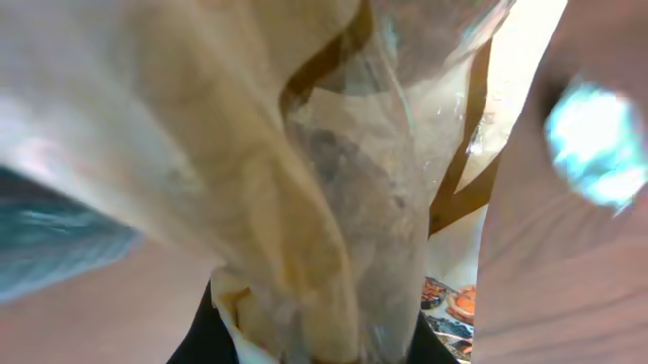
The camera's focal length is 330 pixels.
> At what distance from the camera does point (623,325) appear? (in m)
0.304 meters
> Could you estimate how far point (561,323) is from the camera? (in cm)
30.7 centimeters
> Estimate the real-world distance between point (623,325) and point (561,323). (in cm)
5.4 centimeters
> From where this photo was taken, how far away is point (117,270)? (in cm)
34.0 centimeters
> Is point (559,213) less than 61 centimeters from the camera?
yes
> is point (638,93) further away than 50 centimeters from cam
no
